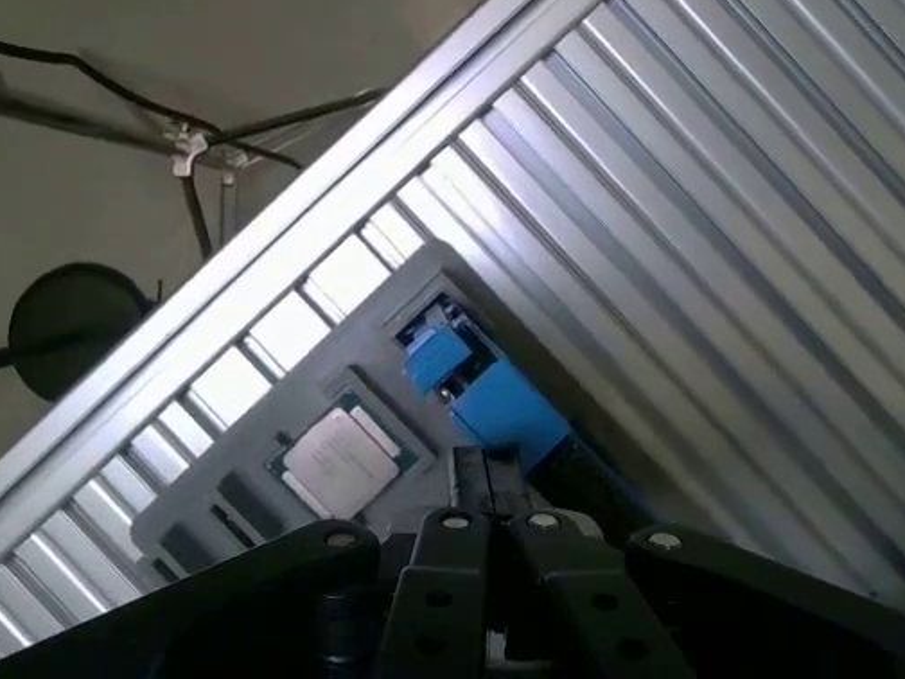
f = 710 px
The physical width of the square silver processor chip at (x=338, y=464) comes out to 0.044 m.
